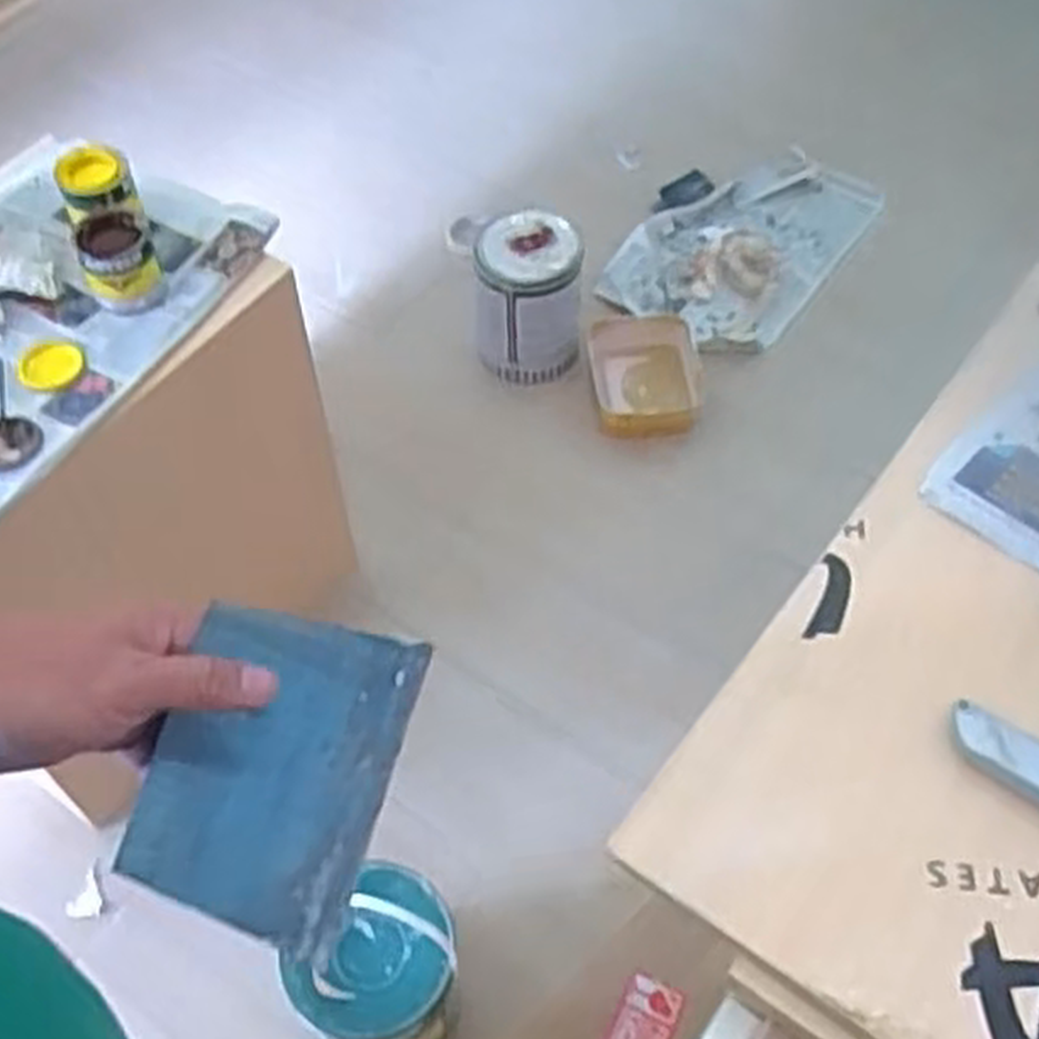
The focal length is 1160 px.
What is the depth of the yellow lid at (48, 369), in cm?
110.2
